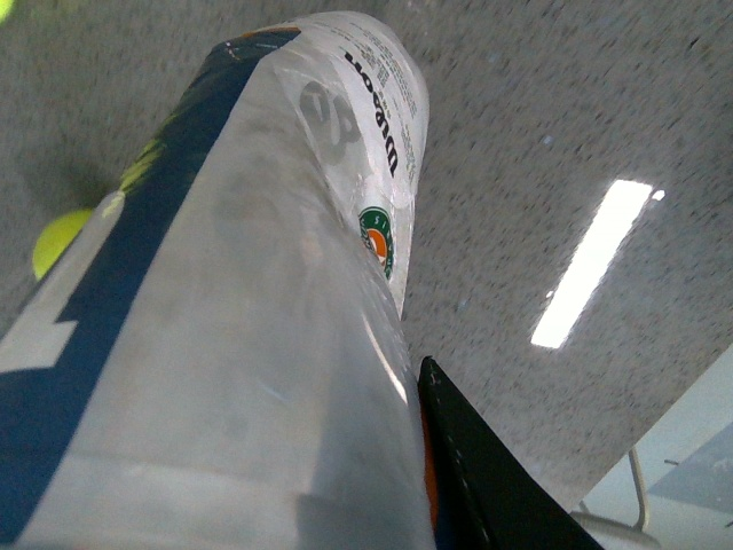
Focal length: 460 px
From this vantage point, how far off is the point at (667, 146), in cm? I'd estimate 24 centimetres.
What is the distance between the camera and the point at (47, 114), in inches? 11 inches from the camera.
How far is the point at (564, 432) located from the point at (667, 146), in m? I get 0.25 metres.
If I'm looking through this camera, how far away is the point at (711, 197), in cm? 25 centimetres, roughly.
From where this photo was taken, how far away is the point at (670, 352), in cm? I'd say 32 centimetres.
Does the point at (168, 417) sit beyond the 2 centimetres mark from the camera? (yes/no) yes
